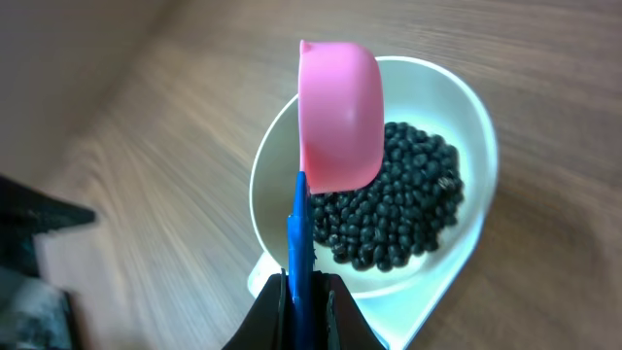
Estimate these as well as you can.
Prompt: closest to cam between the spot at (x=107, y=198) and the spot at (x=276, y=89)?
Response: the spot at (x=276, y=89)

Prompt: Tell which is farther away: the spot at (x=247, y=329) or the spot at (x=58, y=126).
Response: the spot at (x=58, y=126)

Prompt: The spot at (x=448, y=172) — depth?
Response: 22.5 cm

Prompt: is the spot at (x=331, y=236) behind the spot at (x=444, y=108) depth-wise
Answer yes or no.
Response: yes

